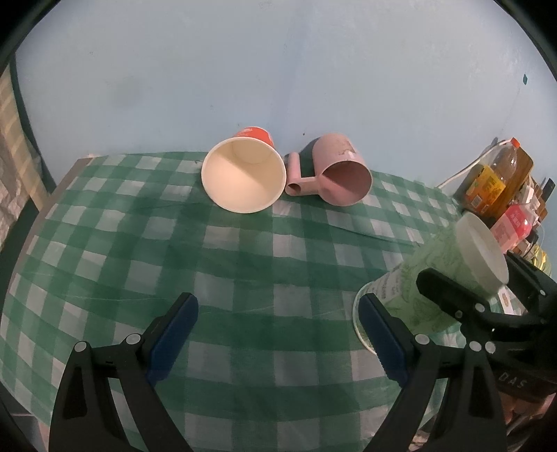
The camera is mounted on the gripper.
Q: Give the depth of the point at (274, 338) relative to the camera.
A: 16.0 cm
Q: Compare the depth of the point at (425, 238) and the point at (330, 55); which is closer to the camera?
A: The point at (330, 55)
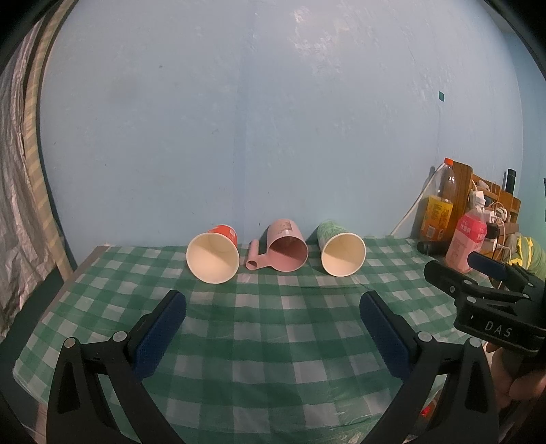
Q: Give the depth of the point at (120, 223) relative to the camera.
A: 39.3 cm
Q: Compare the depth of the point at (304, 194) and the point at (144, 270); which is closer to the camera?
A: The point at (144, 270)
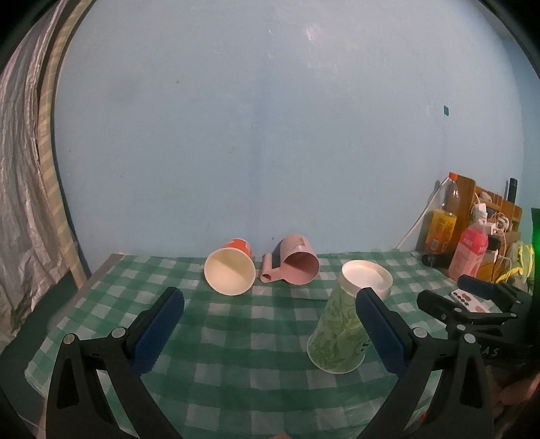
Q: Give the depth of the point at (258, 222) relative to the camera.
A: 45.4 cm
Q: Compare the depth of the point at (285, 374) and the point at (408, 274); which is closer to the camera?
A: The point at (285, 374)
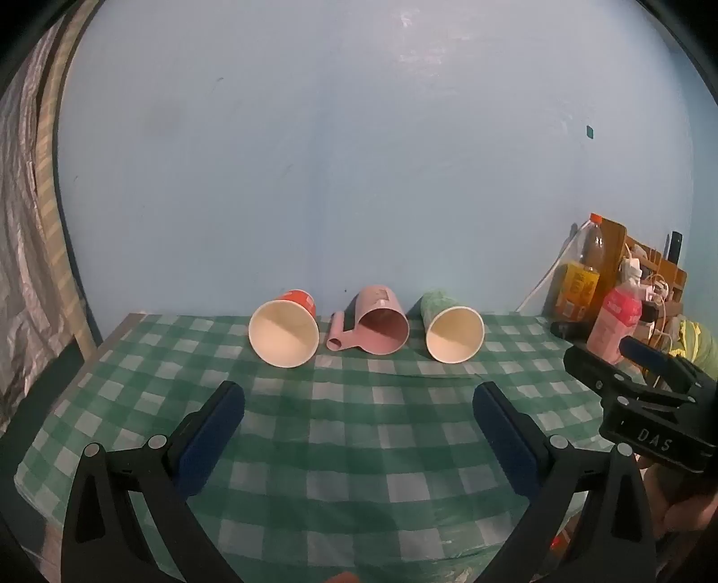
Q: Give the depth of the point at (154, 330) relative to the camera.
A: 35.6 cm
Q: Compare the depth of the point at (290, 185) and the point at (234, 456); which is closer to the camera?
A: The point at (234, 456)
